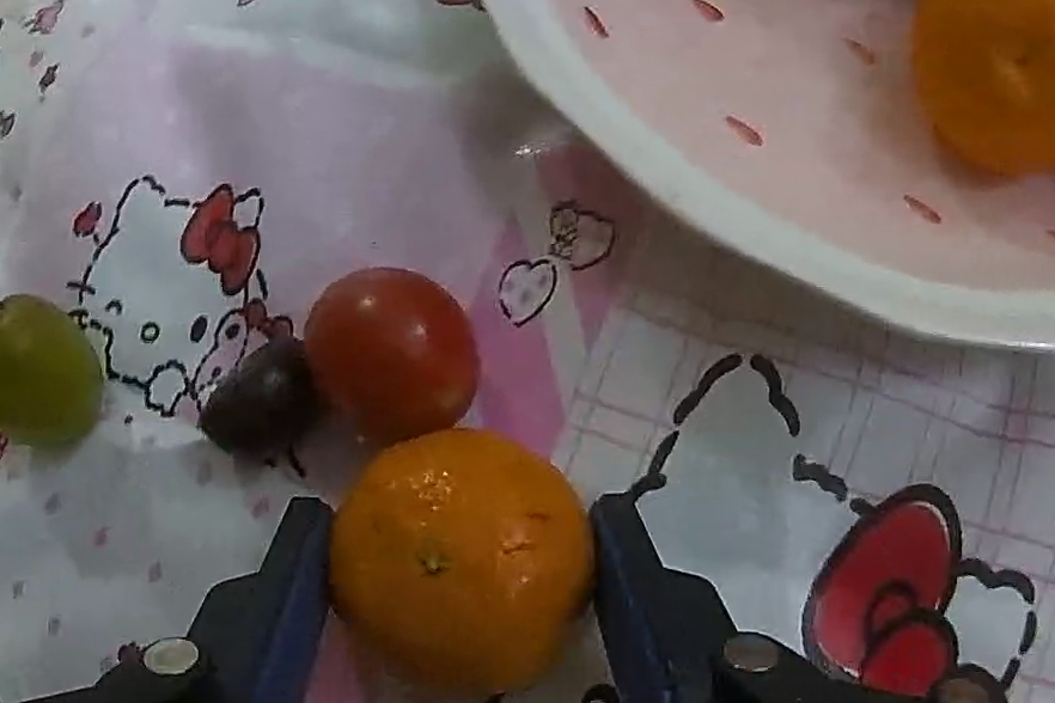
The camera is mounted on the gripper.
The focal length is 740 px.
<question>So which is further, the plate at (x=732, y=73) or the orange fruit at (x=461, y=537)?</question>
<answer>Looks like the plate.</answer>
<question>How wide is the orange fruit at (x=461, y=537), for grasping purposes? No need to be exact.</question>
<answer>Just about 4 centimeters.</answer>
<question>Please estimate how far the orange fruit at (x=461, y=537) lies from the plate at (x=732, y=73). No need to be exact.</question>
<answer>Estimated: 11 centimeters.</answer>
